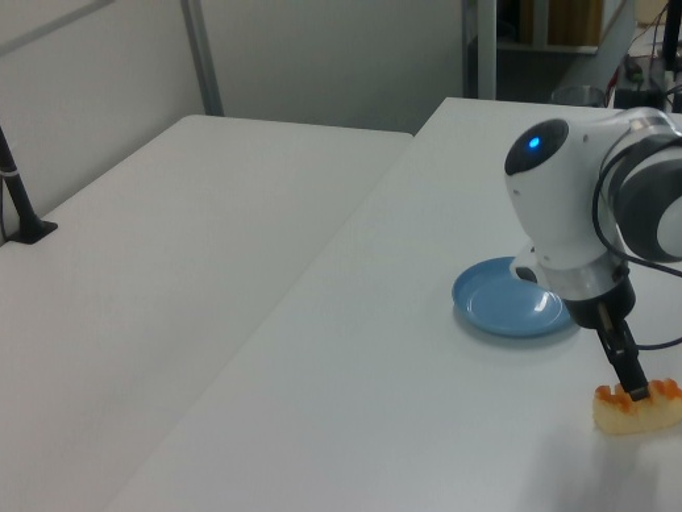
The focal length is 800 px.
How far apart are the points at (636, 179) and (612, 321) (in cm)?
20.6
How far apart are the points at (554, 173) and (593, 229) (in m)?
0.082
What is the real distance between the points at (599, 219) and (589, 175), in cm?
5.1
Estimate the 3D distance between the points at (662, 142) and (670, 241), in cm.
9.7
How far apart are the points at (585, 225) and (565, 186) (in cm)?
5.1
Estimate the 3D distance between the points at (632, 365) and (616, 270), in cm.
11.2
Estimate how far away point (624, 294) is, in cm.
86.4
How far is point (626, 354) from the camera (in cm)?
86.6
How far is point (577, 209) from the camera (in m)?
0.773
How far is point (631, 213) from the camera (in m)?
0.708
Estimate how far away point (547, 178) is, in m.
0.751
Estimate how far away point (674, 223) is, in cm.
69.1
